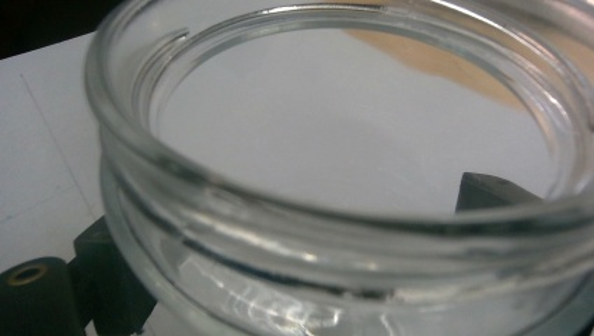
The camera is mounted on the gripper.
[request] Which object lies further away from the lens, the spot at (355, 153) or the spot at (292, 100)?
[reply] the spot at (292, 100)
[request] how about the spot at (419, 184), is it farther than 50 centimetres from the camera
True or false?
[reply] false
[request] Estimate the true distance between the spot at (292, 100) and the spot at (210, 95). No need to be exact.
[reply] 8 centimetres
